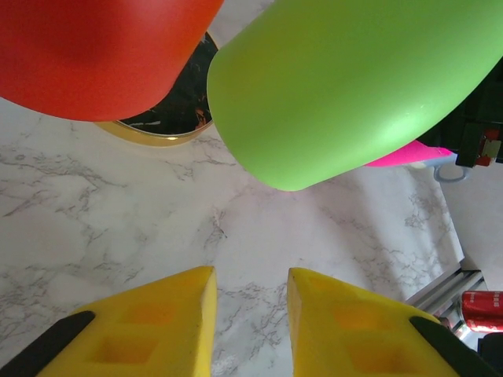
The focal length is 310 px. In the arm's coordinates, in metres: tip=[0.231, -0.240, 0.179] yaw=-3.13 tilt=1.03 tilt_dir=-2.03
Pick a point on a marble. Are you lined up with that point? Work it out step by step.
Marble: pixel (105, 215)
Spot straight below the gripper: (114, 291)
Error right in the picture ~ -0.015 m
Error up in the picture ~ 0.054 m
Picture right, in the arm's axes = (cos(yaw), sin(yaw)) = (cos(-3.13), sin(-3.13)) = (-1.000, -0.012)
Picture up, in the arm's axes = (-sin(yaw), cos(yaw)) = (0.012, -1.000)
Move = error right * picture right + error up * picture up = -0.015 * (-1.000, -0.012) + 0.054 * (0.012, -1.000) = (0.016, -0.054) m
Goal = tip + move = (0.231, -0.240) + (0.016, -0.054) = (0.247, -0.294) m
Distance to move = sqrt(0.016**2 + (-0.054)**2) = 0.056 m
Lined up (within 0.02 m)? 0.056 >= 0.02, so no
